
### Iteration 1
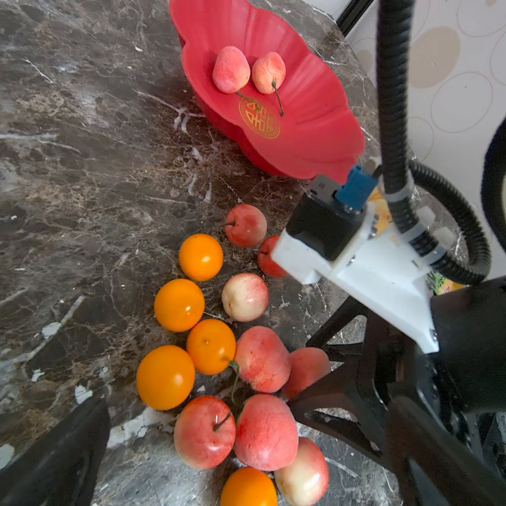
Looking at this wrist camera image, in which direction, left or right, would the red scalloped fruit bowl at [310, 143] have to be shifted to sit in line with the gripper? left

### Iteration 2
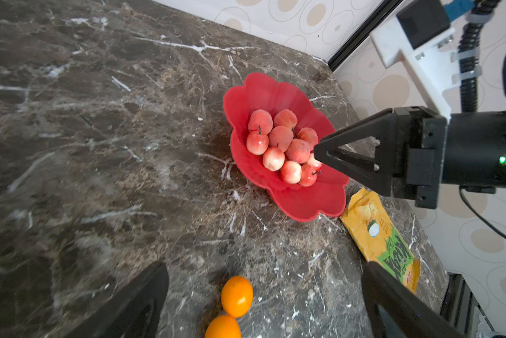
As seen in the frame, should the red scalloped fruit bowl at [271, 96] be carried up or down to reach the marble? down
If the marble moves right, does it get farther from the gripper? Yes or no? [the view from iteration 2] no
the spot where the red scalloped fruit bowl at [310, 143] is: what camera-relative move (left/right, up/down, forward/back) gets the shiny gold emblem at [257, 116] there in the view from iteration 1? right by 2.8 inches, then down by 0.8 inches, then forward by 1.2 inches
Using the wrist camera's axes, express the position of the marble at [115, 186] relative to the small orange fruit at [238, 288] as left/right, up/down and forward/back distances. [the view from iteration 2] left by 5.0 inches, then up by 3.8 inches, then forward by 0.2 inches
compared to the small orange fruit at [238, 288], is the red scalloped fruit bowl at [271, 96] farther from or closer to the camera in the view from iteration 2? farther
